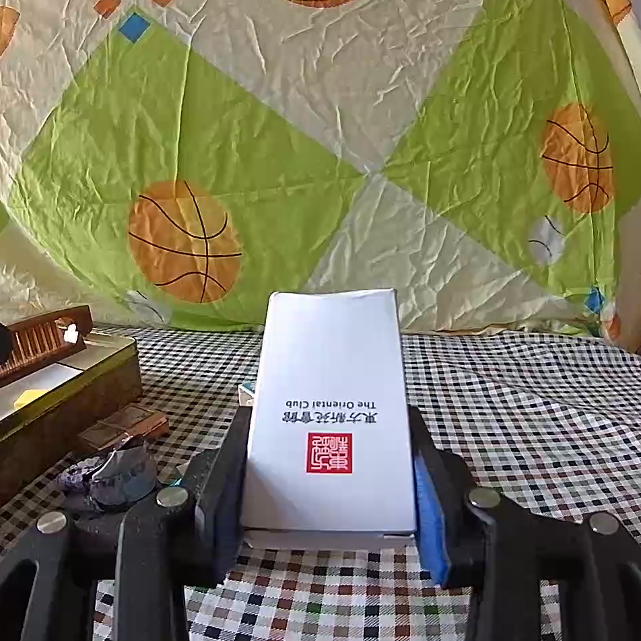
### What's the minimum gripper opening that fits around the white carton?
0.039 metres.

